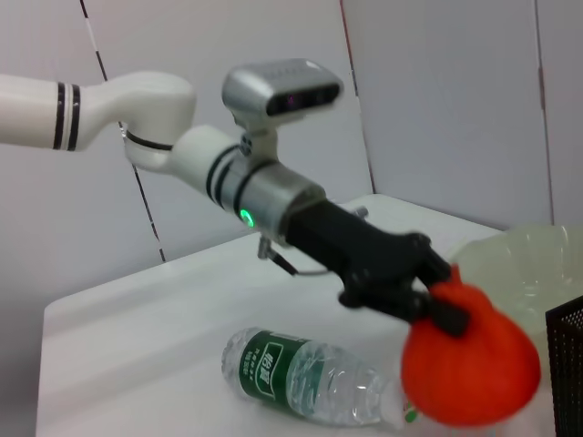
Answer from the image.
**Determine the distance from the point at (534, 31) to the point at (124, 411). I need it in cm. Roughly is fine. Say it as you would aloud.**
Fifty-eight centimetres

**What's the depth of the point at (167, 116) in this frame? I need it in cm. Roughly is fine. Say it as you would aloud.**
Forty-eight centimetres

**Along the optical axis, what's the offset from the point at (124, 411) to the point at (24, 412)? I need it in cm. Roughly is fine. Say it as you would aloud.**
Thirty-seven centimetres

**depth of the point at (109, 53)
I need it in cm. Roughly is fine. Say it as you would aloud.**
Eighty-three centimetres

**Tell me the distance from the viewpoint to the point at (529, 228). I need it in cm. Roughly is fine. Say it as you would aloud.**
Sixty centimetres

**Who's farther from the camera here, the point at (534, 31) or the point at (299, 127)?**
The point at (299, 127)

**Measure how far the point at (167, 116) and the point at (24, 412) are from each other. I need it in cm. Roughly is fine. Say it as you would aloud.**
Sixty-eight centimetres

